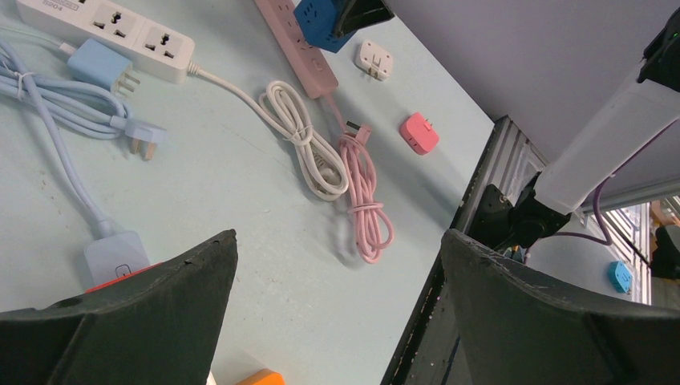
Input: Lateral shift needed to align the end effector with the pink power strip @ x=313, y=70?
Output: left: 4.0 cm
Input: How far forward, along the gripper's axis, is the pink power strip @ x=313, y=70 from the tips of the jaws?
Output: 36.8 cm
